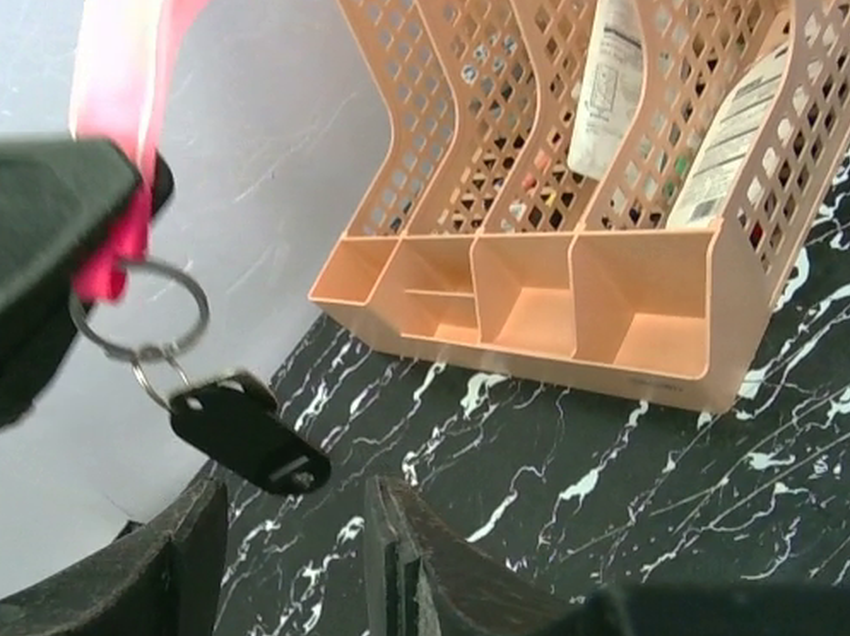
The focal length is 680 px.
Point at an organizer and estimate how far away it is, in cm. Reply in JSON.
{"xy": [484, 259], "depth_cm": 46.6}
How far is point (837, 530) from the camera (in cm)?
31.8
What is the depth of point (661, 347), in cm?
42.4
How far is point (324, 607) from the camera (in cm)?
52.6
